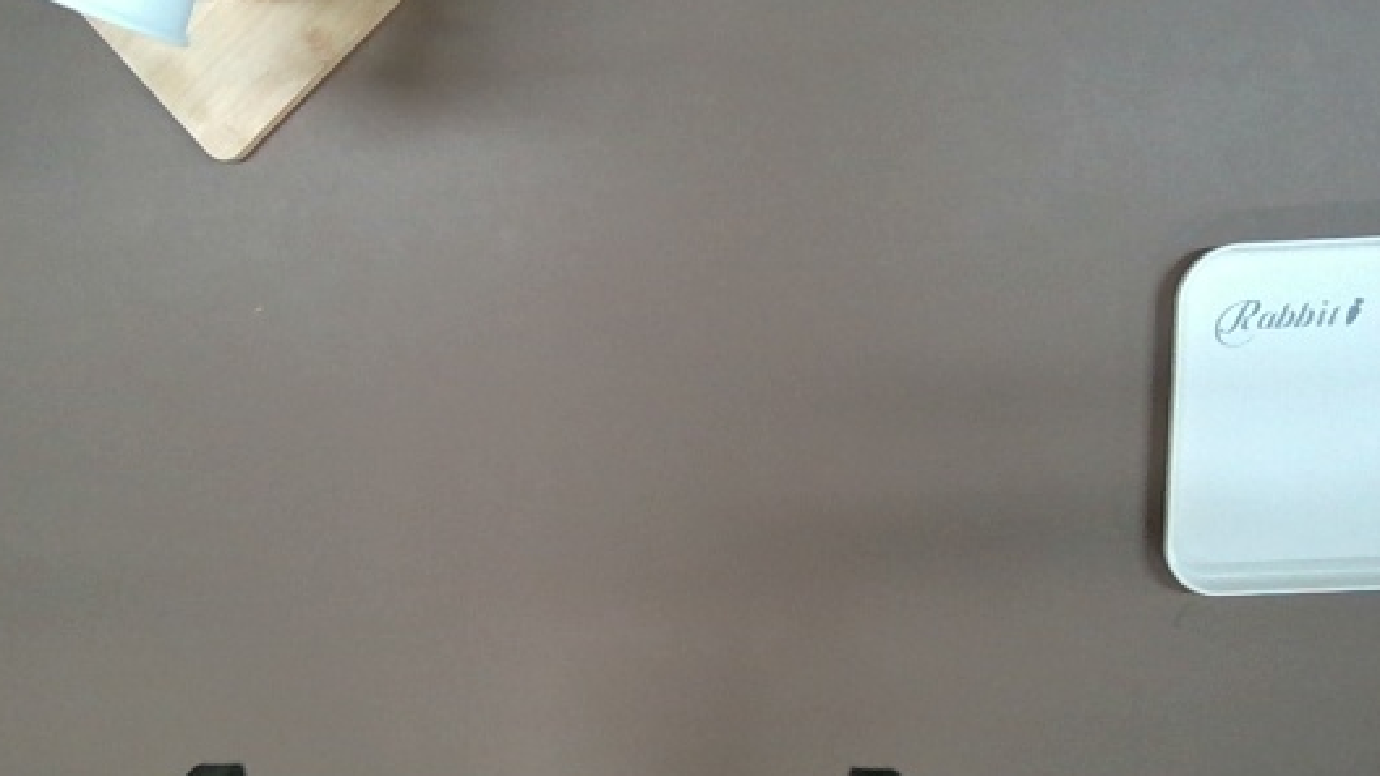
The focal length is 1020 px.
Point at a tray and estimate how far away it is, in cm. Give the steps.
Pixel: (1302, 440)
Opposite edges: (1302, 241), (1302, 591)
Apparent size = 591 − 241 = 350 px
True size ≈ 22.1 cm
Distance = focal length × true size ÷ apparent size = 1020 × 22.1 ÷ 350 = 64.4 cm
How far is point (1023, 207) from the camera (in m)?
0.612
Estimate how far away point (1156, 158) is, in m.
0.604
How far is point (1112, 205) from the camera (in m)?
0.610
